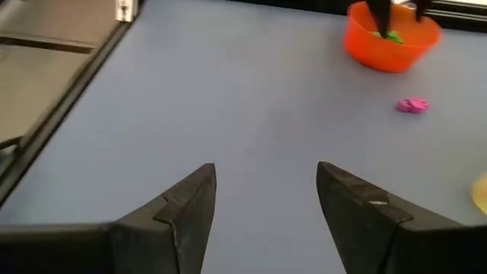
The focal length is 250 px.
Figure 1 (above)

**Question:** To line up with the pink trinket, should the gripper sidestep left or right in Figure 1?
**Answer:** Right.

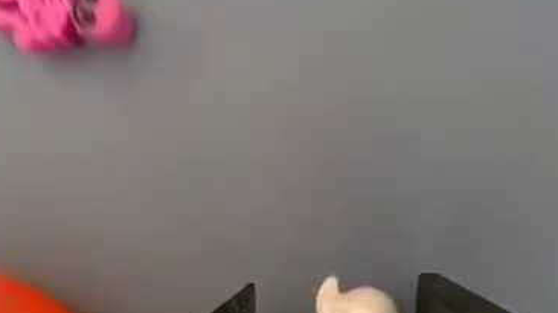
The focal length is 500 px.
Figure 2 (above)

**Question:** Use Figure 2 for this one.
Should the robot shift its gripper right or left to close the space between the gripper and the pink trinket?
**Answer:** Left.

